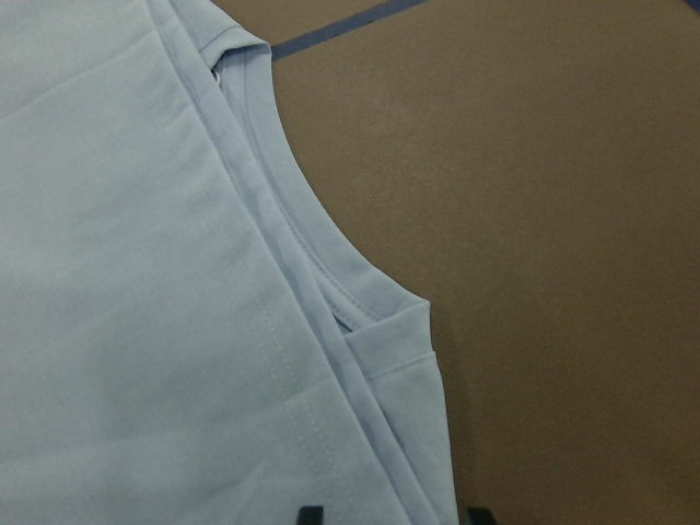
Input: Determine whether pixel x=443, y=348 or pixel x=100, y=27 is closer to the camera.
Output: pixel x=443, y=348
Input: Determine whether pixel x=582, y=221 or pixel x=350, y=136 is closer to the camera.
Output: pixel x=582, y=221
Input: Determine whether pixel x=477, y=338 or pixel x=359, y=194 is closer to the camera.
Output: pixel x=477, y=338
